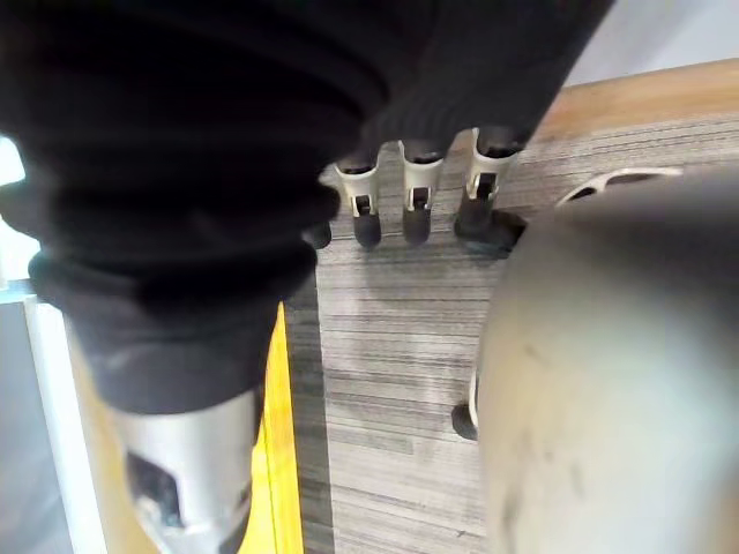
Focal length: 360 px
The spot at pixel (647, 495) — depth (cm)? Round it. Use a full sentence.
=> The camera is separated from the spot at pixel (647, 495) by 6 centimetres.
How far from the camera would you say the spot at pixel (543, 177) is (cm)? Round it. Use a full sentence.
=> By my estimate, the spot at pixel (543, 177) is 48 centimetres from the camera.
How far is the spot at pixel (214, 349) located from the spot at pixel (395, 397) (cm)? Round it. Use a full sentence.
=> The spot at pixel (395, 397) lies at a distance from the spot at pixel (214, 349) of about 57 centimetres.
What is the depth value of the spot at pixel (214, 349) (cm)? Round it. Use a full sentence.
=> Relative to the camera, the spot at pixel (214, 349) sits at a depth of 7 centimetres.
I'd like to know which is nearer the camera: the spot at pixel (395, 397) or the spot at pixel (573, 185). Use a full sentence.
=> From the camera's viewpoint, the closer of the spot at pixel (395, 397) and the spot at pixel (573, 185) is the spot at pixel (573, 185).
